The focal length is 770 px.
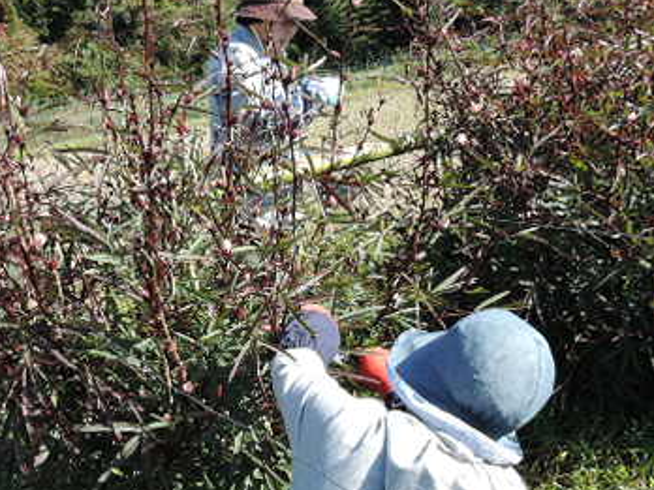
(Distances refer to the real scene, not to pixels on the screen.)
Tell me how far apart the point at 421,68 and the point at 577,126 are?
607mm

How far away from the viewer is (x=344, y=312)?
2.07m

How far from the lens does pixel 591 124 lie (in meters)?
2.96

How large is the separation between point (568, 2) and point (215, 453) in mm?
2594

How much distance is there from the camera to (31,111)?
1868 millimetres

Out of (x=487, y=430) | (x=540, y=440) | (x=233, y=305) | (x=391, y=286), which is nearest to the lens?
(x=487, y=430)

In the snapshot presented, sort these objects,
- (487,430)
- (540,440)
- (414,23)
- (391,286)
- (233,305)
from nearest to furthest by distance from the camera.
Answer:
1. (487,430)
2. (233,305)
3. (391,286)
4. (414,23)
5. (540,440)

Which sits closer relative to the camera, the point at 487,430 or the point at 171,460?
the point at 487,430

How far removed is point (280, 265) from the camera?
1.86 meters

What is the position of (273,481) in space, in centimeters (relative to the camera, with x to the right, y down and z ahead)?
(-15, 65, 206)

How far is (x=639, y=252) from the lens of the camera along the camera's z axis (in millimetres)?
2943

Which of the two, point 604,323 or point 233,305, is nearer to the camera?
point 233,305

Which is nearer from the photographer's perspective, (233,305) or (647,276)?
(233,305)

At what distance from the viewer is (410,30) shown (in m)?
2.80

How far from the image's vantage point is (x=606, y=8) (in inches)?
136

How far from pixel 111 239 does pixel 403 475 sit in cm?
91

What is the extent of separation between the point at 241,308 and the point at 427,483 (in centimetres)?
67

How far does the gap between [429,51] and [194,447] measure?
155cm

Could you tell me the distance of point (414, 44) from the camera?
271cm

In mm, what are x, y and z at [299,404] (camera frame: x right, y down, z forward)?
(-55, 316, 1501)

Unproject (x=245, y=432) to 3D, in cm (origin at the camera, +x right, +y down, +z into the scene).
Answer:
(-20, 47, 187)

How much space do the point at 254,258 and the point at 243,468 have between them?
0.59 metres

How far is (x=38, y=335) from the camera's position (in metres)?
1.77
